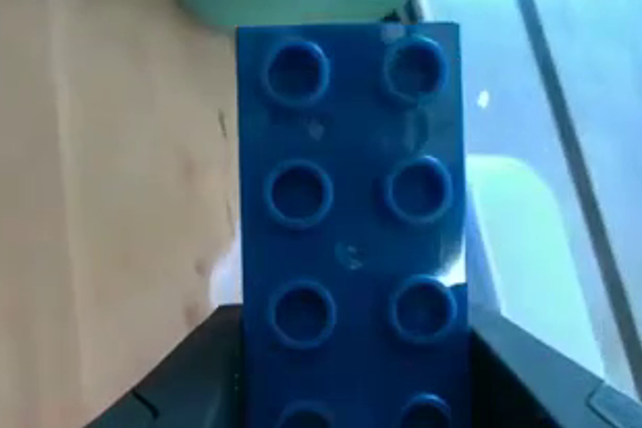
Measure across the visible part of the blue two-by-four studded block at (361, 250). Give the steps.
Actual size ≈ 2.9 cm
Edge pixels: (244, 253), (462, 248)
Size in the image = √((462 - 244)² + (253 - 248)²) = 218 px
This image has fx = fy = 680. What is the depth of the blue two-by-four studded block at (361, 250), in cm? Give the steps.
Distance from the camera = focal length × actual size / size in the image = 680 × 2.9 / 218 = 9.0 cm
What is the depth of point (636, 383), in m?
1.617
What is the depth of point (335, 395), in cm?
9.1
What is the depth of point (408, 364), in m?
0.091
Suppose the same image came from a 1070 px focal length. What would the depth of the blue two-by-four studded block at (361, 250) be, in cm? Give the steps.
Distance from the camera = focal length × actual size / size in the image = 1070 × 2.9 / 218 = 14.2 cm
